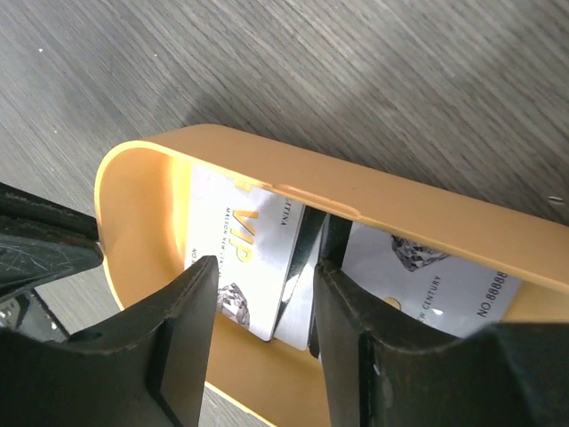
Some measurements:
Is point x=363, y=166 or point x=90, y=276 the nearer one?
That's point x=363, y=166.
Does point x=481, y=248 or point x=228, y=84 sit farther from the camera?
Point x=228, y=84 is the farther one.
What's the range from the camera to point x=170, y=195? Give it in centimetres.
Close to 17.3 centimeters.
